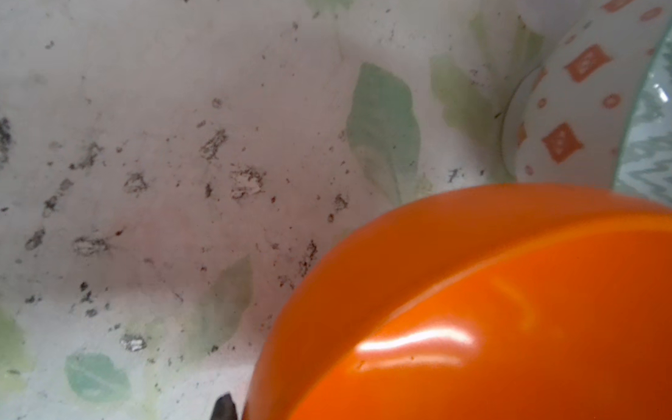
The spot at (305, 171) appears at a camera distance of 13.6 cm.
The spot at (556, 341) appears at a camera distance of 13.1 cm.
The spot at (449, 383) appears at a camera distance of 13.8 cm.
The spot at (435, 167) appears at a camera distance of 17.2 cm.
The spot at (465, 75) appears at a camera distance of 16.8 cm.
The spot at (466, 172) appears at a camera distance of 18.3 cm.
